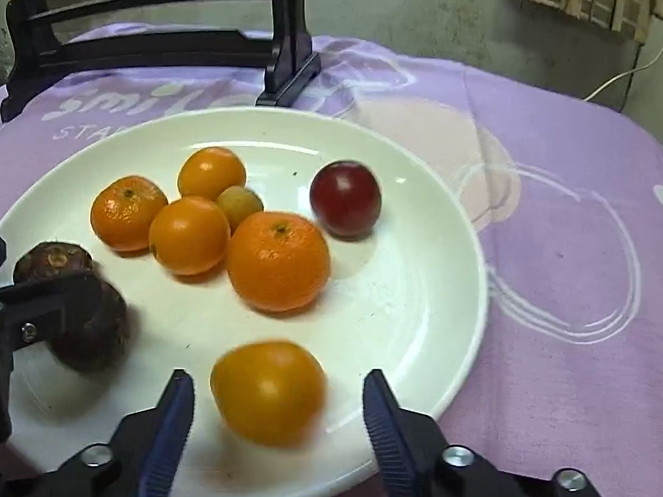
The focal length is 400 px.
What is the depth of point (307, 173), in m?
0.251
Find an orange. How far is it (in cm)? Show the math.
Position in the image: (279, 263)
Opposite edges: (227, 257), (330, 267)
Size in pixels = sqrt((330 - 227)^2 + (267 - 257)^2) = 103 px
True size ≈ 4.4 cm
Depth = focal length * true size / size in pixels = 400 * 4.4 / 103 = 17.1 cm
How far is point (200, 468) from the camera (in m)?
0.134
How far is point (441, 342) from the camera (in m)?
0.150
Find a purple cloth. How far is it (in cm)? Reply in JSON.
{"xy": [621, 363], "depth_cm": 14.9}
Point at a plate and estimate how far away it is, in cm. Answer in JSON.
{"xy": [402, 301], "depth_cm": 18.4}
